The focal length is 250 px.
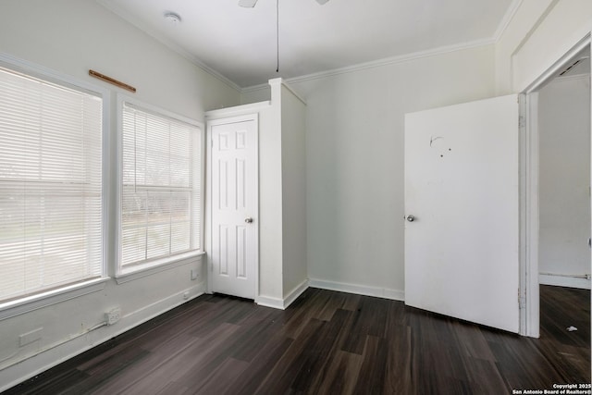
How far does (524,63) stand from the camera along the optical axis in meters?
2.03

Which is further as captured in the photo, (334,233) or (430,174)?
(334,233)

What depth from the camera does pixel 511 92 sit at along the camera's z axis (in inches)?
87.5

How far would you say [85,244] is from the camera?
6.39 ft

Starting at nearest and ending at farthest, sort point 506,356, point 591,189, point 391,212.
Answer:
point 591,189, point 506,356, point 391,212

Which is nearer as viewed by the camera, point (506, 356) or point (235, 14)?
point (506, 356)

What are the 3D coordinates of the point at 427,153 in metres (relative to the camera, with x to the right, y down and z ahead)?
(1.34, -0.45, 2.50)

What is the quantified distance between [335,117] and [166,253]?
99.5 inches

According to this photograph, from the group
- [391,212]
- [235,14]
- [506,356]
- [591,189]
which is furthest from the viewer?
[391,212]

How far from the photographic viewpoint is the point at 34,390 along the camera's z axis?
1.52 m

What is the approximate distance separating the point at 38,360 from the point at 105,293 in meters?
0.51

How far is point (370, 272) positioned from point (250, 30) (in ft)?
9.67

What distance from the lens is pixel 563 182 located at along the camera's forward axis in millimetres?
3148

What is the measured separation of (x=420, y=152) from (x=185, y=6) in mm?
2557

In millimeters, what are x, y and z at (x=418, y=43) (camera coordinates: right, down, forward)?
(1303, -1633, 2613)

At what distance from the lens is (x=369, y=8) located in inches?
83.8

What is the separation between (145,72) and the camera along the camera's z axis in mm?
2359

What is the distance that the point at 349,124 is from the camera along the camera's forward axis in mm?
3074

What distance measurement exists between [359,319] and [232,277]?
1.47 m

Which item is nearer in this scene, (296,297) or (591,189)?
(591,189)

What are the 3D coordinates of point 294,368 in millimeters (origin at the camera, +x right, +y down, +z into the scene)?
(-10, 1197, 1719)

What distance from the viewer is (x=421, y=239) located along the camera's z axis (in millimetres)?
2537

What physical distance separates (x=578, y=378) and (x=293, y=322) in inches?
78.4
